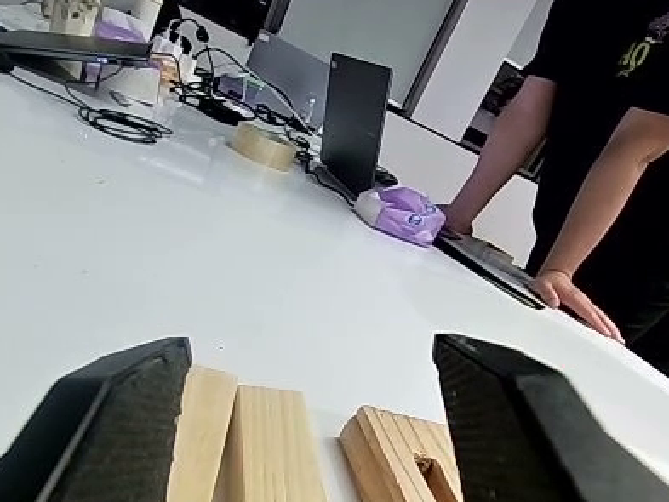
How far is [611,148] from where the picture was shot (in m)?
0.949

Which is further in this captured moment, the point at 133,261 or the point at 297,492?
the point at 133,261

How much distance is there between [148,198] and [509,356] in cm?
45.0

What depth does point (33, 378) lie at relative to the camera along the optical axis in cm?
20.3

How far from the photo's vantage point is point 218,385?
22.4 centimetres

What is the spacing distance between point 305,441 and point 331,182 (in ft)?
2.906

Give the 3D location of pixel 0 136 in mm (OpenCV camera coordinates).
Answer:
(-291, -99, 448)

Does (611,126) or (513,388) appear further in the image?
(611,126)

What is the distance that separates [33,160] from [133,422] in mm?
436

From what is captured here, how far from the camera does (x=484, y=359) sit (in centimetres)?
8.3

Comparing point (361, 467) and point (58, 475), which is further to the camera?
point (361, 467)

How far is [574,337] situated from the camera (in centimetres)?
75.2

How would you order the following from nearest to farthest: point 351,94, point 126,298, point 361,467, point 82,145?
point 361,467
point 126,298
point 82,145
point 351,94

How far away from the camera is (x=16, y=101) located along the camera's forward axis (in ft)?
1.893

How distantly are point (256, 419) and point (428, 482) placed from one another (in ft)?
0.299

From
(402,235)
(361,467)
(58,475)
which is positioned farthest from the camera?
(402,235)

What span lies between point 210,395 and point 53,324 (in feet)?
0.303

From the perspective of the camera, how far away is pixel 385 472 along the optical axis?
8.78 inches

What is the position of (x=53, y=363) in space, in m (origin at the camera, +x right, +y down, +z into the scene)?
(-0.125, 0.050, 0.217)

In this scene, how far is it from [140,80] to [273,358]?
0.744m

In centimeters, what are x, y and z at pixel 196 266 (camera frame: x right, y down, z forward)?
(-10.5, 1.2, 38.7)

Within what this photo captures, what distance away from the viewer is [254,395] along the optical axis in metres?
0.231

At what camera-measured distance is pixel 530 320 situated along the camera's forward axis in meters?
0.736
